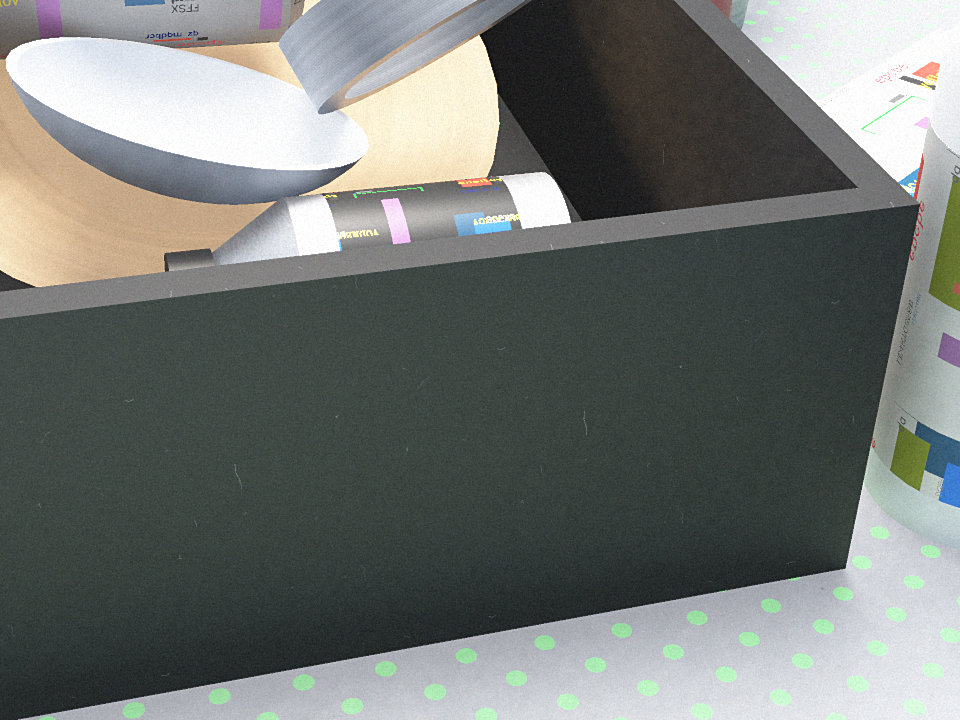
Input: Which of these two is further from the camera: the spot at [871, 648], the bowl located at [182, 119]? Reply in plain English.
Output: The bowl located at [182, 119] is the farther one.
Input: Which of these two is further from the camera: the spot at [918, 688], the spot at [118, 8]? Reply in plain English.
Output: The spot at [118, 8] is the farther one.
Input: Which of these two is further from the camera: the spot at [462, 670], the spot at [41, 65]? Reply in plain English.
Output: The spot at [41, 65] is the farther one.
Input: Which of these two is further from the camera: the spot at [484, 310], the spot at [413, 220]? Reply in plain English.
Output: The spot at [413, 220] is the farther one.
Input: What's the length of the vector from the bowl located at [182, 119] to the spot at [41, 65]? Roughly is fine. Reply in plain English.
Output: approx 0.05 m
